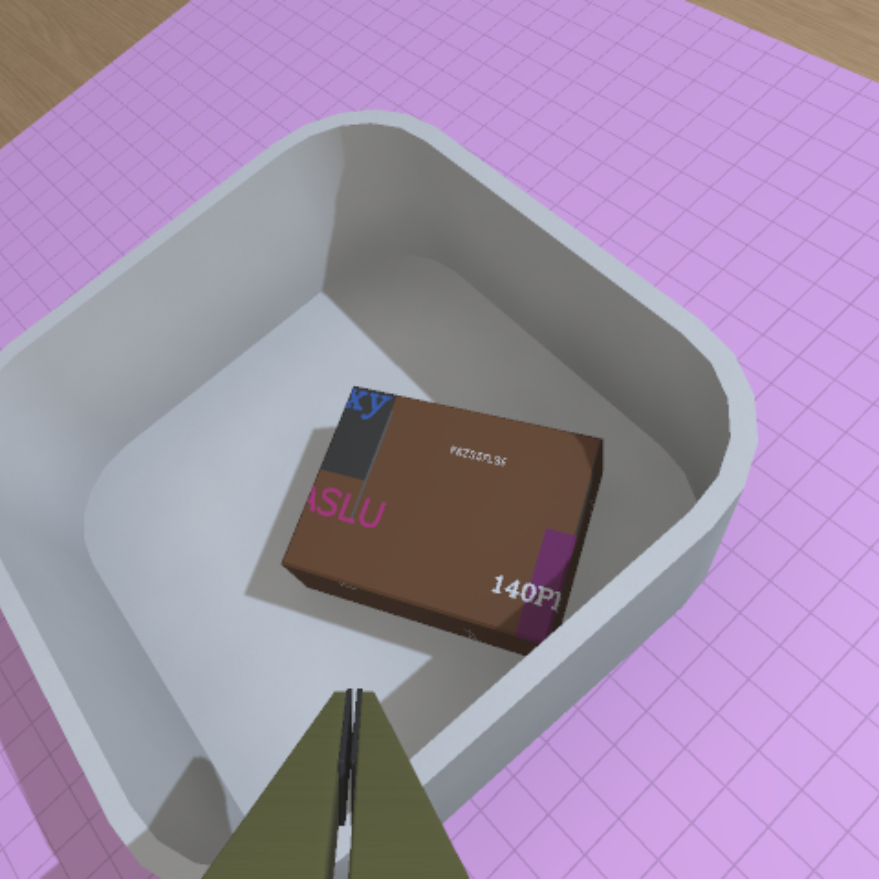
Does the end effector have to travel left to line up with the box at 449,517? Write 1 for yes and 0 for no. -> 0
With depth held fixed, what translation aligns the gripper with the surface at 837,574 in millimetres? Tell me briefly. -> Translate 128 mm to the right and 6 mm up.
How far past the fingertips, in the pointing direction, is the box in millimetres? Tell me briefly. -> Looks like 73 mm.
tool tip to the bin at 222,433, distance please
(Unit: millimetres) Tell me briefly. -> roughly 149 mm
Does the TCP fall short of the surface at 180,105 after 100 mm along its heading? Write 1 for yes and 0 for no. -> 1
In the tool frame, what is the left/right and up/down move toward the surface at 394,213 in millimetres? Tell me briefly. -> Just 8 mm to the right and 111 mm up.
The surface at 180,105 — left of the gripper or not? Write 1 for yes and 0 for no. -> 1
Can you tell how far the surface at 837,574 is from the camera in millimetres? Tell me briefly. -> Approximately 220 mm.
